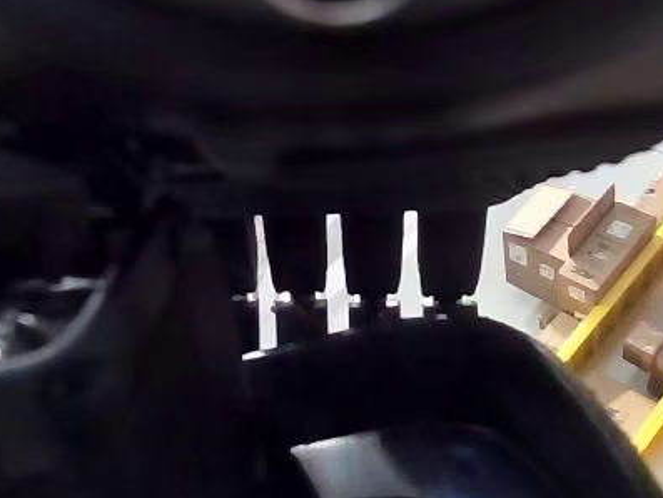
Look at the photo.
farther item, the point at (x=473, y=261) vs the point at (x=172, y=340) ... point at (x=473, y=261)
farther item, the point at (x=349, y=159) vs the point at (x=488, y=366) ... point at (x=488, y=366)
farther item, the point at (x=20, y=189) vs the point at (x=420, y=320) ... point at (x=420, y=320)
3D dist the point at (x=349, y=159) to the point at (x=473, y=261) (centimetres) ... 5.2
depth of the point at (x=222, y=144) (centimetres) ... 5.8
